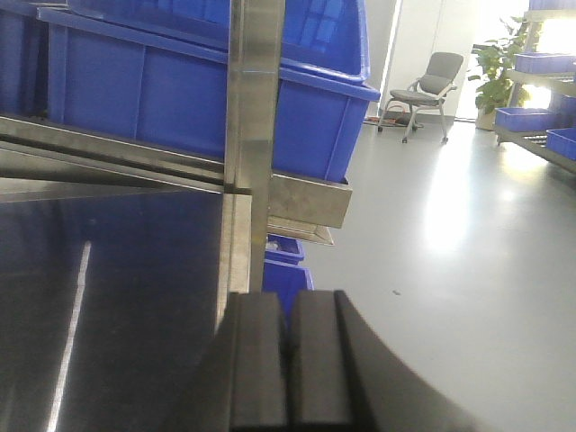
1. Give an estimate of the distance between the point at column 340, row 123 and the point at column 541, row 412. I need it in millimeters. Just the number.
1393
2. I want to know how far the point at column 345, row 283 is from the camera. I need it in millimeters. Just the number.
2059
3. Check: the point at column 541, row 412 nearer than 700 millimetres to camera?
no
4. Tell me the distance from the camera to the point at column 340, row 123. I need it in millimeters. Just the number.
652
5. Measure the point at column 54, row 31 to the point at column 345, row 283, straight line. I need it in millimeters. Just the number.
1695
